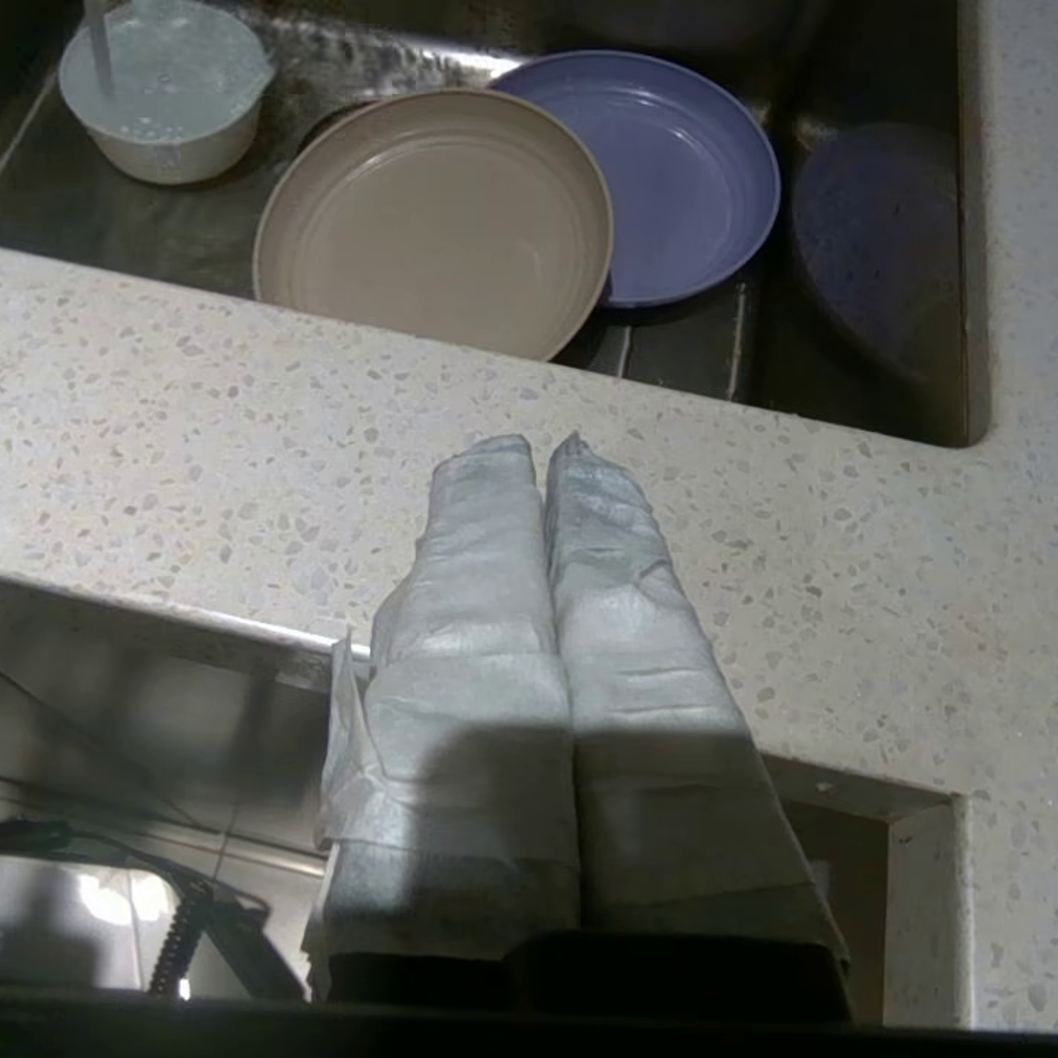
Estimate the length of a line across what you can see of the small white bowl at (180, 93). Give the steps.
Actual size ≈ 11.8 cm
Endpoints: (62, 56), (256, 118)
Apparent size = sqrt((256 - 62)^2 + (118 - 56)^2) = 204 px
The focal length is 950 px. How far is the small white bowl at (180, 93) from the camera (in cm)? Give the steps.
Depth = focal length * actual size / apparent size = 950 * 11.8 / 204 = 55.0 cm
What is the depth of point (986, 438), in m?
0.263
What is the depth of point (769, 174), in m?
0.521
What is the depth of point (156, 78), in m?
0.545
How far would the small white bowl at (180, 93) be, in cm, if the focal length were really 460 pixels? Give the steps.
Depth = focal length * actual size / apparent size = 460 * 11.8 / 204 = 26.6 cm
